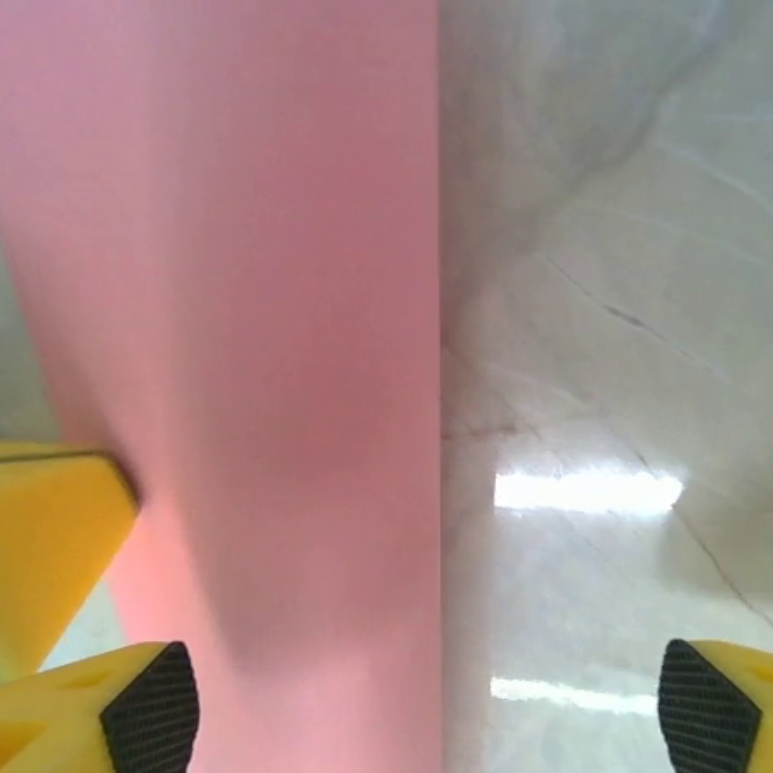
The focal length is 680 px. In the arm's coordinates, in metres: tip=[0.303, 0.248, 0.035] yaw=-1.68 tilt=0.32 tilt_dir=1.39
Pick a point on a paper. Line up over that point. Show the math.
Paper: pixel (271, 435)
Where the gripper would land: (471, 570)
Gap right in the image ~ -0.033 m
Gap up in the image ~ 0.023 m
Image right, in the arm's axes = (cos(yaw), sin(yaw)) = (cos(-1.68), sin(-1.68)) = (-0.109, -0.994)
Image up, in the arm's axes = (-sin(yaw), cos(yaw)) = (0.994, -0.109)
Move = gap right * image right + gap up * image up = -0.033 * (-0.109, -0.994) + 0.023 * (0.994, -0.109) = (0.026, 0.030) m
Goal = tip + move = (0.303, 0.248) + (0.026, 0.030) = (0.329, 0.278) m
Length of the move = sqrt(0.026**2 + 0.030**2) = 0.040 m
Lined up already (within 0.02 m)? 0.040 >= 0.02, so no
